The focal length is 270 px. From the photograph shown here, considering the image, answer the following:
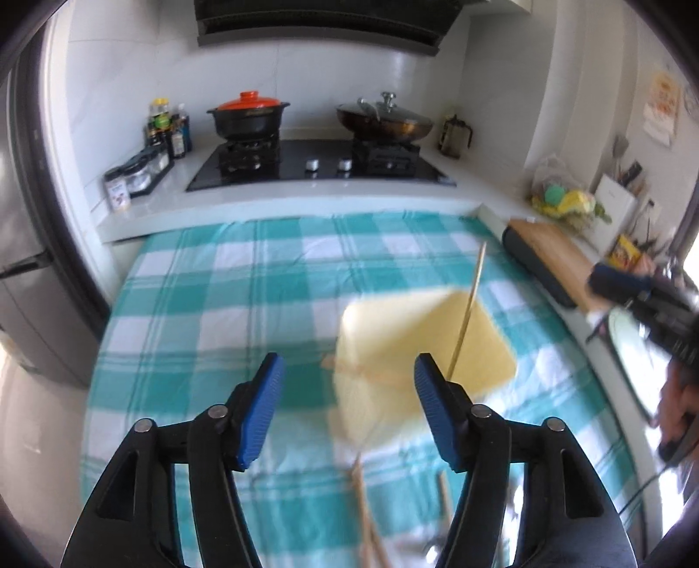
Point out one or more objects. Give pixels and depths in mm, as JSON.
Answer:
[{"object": "bin", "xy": [420, 345], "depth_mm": 296}]

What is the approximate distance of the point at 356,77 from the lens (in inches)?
31.74

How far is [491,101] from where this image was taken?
28.58 inches

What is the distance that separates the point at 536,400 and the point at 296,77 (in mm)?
1164

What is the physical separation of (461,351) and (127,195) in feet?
2.559

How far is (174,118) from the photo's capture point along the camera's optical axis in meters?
0.660

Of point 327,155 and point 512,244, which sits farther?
point 327,155

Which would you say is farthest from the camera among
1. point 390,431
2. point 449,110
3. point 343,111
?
point 449,110

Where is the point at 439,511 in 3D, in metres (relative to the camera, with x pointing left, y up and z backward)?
(-0.103, -0.247, -0.211)

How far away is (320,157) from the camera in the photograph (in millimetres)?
738

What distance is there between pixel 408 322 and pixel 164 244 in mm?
517

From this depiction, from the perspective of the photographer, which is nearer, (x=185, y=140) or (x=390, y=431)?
(x=390, y=431)

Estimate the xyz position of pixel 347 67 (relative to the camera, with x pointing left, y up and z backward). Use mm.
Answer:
(0, 844, -770)

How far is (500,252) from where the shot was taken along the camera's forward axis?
1.921ft

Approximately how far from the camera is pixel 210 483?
4.7 cm

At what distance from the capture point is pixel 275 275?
1.475ft

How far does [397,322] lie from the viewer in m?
0.285

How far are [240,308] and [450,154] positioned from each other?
1.041 m
